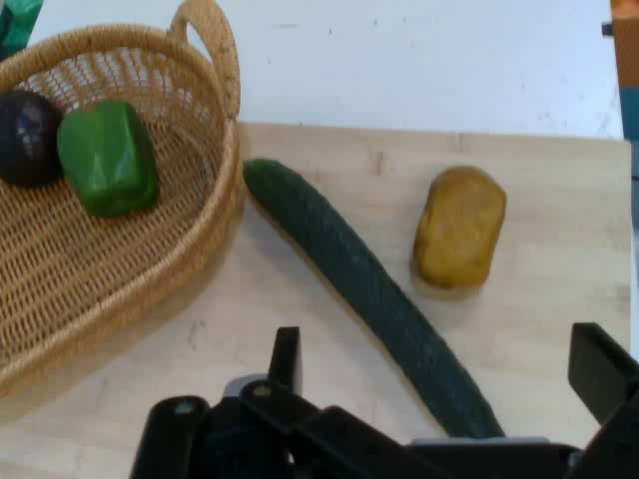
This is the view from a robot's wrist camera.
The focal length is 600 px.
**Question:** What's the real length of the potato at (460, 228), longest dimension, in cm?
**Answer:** 9.2 cm

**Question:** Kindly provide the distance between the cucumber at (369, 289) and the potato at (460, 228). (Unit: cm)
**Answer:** 7.5 cm

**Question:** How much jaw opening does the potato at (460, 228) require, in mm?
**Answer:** 53 mm

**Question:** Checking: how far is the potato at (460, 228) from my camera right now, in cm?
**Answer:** 41.2 cm

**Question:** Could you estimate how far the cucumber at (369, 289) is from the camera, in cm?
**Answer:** 42.0 cm

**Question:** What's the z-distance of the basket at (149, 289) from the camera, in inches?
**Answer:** 16.9 in

